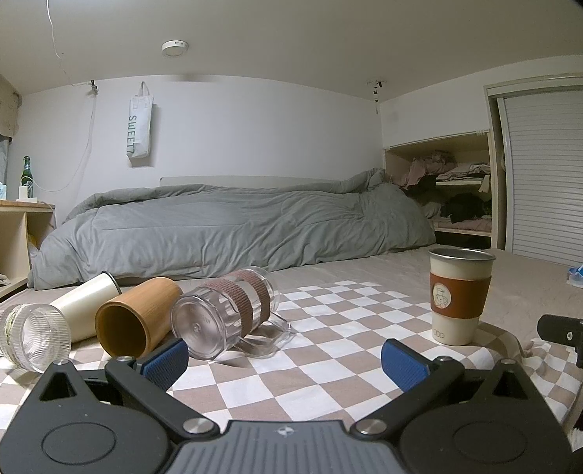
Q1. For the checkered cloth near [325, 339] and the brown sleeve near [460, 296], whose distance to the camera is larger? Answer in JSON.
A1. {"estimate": "checkered cloth"}

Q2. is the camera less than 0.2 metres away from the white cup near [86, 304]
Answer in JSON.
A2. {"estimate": false}

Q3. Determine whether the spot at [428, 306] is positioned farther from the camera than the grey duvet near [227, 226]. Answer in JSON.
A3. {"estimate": false}

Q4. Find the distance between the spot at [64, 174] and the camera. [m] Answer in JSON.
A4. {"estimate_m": 1.099}

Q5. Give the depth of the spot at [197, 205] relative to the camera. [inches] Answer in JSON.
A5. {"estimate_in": 46.5}

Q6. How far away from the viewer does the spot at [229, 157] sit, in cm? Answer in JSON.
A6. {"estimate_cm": 147.3}

